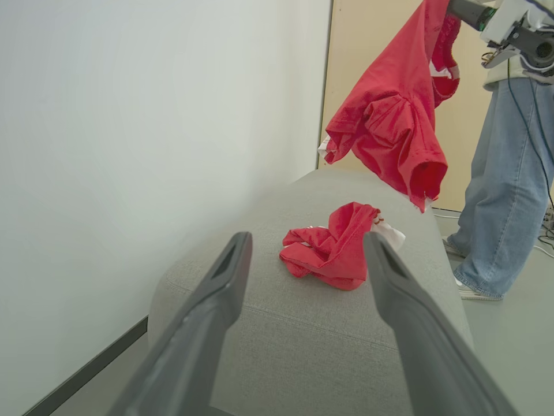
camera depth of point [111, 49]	26.0 inches
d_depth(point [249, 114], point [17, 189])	24.8 inches
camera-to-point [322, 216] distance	29.3 inches
